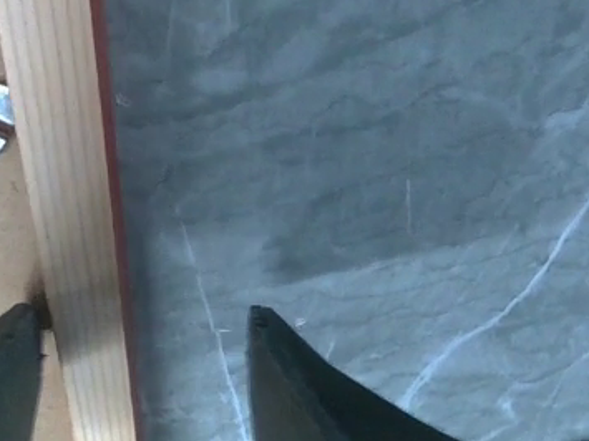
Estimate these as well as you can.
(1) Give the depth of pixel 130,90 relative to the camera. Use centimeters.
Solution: Approx. 12.9 centimeters
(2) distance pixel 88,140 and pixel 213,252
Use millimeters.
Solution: Approx. 43 millimeters
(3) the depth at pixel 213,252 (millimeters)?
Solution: Approx. 154 millimeters
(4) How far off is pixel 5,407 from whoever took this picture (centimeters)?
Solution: Approx. 9.9 centimeters
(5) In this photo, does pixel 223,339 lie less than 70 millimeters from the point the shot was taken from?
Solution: Nope
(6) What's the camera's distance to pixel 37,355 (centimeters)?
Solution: Approx. 12.3 centimeters
